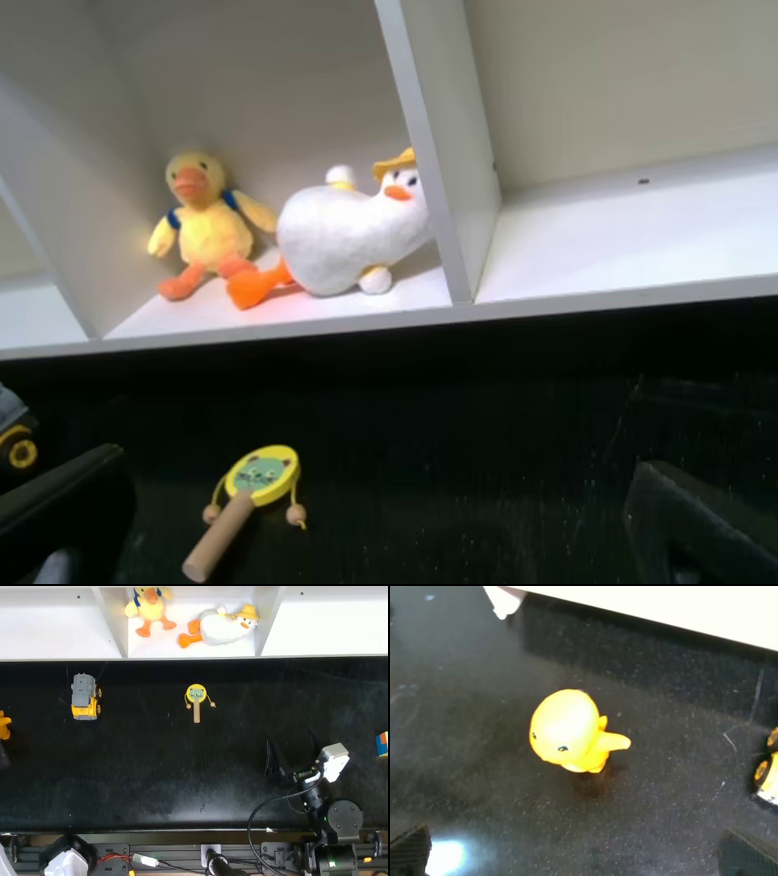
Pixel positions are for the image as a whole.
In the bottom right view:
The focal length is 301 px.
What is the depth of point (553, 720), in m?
0.261
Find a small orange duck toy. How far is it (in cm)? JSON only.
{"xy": [575, 732], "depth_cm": 26.0}
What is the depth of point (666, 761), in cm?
35.8
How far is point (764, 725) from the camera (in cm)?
34.9
